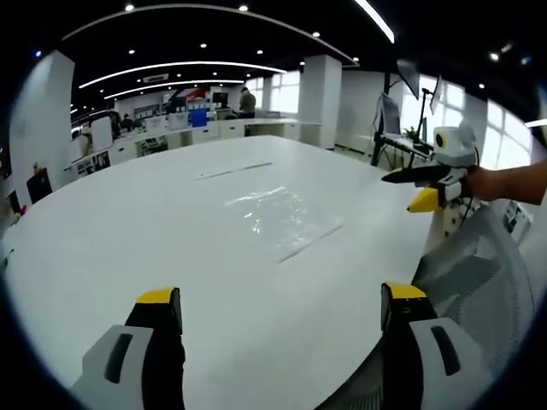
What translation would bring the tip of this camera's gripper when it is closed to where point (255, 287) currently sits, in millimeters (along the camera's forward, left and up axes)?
(96, 27, -57)

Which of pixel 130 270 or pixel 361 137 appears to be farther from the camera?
pixel 361 137

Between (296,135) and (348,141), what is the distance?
1.958 meters

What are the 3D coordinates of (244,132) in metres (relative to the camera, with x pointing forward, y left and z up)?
(2.897, 0.574, 1.252)

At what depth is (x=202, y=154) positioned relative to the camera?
2.624ft

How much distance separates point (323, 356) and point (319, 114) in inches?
181.68

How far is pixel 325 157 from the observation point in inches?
32.82

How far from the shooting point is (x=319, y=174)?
609mm

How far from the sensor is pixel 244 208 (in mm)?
390

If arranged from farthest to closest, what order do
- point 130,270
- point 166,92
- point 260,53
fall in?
point 166,92 > point 260,53 > point 130,270

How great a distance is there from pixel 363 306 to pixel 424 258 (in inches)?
7.59

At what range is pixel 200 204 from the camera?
1.290 ft

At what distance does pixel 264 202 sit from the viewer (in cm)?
41.9

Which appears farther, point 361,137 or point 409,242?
point 361,137

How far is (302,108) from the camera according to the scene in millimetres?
4298

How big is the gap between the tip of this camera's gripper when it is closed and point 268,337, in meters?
0.100

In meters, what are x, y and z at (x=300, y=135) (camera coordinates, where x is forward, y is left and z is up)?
(3.953, -0.509, 1.629)

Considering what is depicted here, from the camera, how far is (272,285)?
22.5 cm

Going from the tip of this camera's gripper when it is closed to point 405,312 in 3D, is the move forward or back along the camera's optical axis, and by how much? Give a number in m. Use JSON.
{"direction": "back", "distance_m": 0.062}

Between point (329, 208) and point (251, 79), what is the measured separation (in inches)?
304.82

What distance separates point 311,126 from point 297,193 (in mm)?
4014

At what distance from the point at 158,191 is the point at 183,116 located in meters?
2.192

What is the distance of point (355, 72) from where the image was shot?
3600 mm

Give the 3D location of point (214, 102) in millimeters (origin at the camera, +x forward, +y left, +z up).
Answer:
(4623, 1958, 3163)

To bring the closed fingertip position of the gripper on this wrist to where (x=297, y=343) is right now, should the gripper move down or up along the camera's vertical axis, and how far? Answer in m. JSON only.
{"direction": "down", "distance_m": 0.099}

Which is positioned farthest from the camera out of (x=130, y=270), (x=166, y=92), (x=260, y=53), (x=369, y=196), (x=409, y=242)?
(x=166, y=92)

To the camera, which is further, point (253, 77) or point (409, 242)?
point (253, 77)
